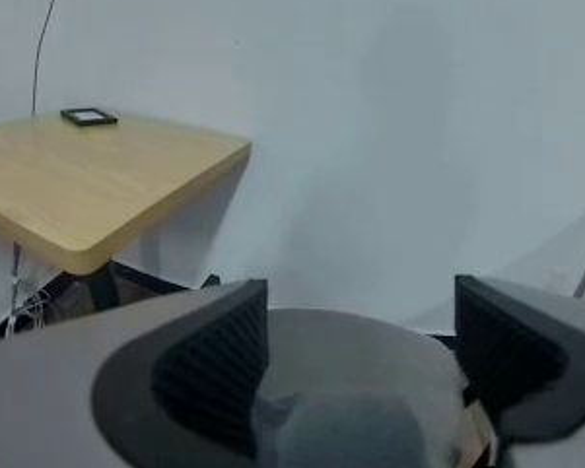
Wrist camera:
Q1. depth from camera for the point at (x=162, y=177)
I need it in inches. Roughly is fine. Use a full sentence.
A1. The distance from the camera to the point at (x=162, y=177) comes out to 19 in.

Q2. Give me the range from the camera to the point at (x=471, y=136). I need it in inches. Roughly is fine. Use a full sentence.
A2. The z-distance from the camera to the point at (x=471, y=136) is 25 in.

Q3. What's the spatial distance between the point at (x=327, y=294) and the point at (x=529, y=187) (inches)? Roughly is fine. Reply in plain English.
A3. Straight-line distance, the point at (x=327, y=294) to the point at (x=529, y=187): 28 in.

Q4. I'm wondering how far the point at (x=500, y=191) is from the point at (x=471, y=136). I need it in inches. Roughly is fine. Use a full sentence.
A4. The 3D distance between the point at (x=471, y=136) and the point at (x=500, y=191) comes to 8 in.

Q5. I want to know how far the point at (x=117, y=228) is from the camera. I need it in inches. Roughly is fine. Use a full sentence.
A5. Measured from the camera, the point at (x=117, y=228) is 13 in away.

Q6. Guess how far the point at (x=308, y=259) is from the lens. I need it in inches. Roughly is fine. Use a full sentence.
A6. The distance from the camera to the point at (x=308, y=259) comes out to 37 in.

Q7. Checking: how far is the point at (x=500, y=191) from my camera right now (inches)? Roughly is fine. Use a full sentence.
A7. The point at (x=500, y=191) appears at a camera distance of 27 in.

